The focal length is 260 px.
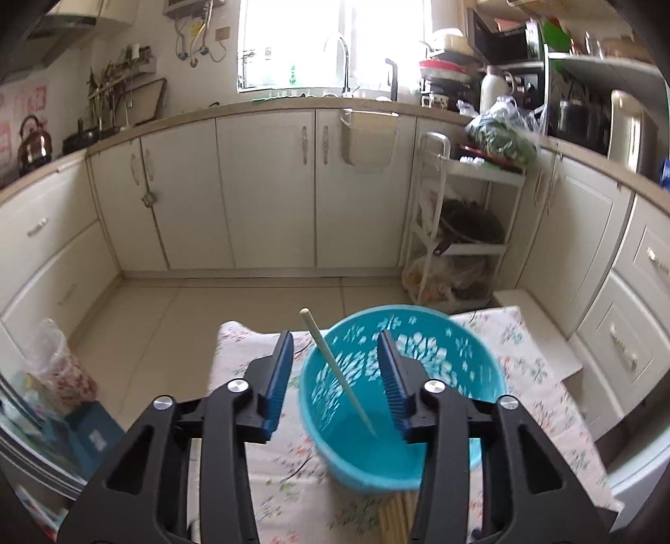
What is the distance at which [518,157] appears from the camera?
1.921 ft

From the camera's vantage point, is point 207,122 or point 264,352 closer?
point 264,352

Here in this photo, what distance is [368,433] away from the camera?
0.770 ft

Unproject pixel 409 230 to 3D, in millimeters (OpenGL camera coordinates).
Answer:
(316, 172, -1024)

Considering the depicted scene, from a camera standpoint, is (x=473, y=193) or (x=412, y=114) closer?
(x=412, y=114)

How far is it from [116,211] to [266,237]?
2.574ft

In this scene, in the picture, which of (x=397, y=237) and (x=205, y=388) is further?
(x=397, y=237)

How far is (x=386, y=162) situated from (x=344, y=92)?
60.4 centimetres

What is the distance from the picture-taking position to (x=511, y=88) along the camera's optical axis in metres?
0.661

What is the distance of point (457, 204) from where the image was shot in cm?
89.2

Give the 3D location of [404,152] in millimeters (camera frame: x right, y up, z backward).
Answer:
(264, 440, -853)

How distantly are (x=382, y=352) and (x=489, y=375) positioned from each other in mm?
97

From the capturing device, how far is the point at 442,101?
86.9cm

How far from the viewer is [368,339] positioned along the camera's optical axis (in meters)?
0.194

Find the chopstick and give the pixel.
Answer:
[339, 372]

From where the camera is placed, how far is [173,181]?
0.856 meters

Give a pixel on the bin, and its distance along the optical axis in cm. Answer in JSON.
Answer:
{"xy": [469, 368], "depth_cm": 16.3}

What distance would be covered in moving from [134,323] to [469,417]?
124.4cm

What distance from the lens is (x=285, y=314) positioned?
99.1 cm
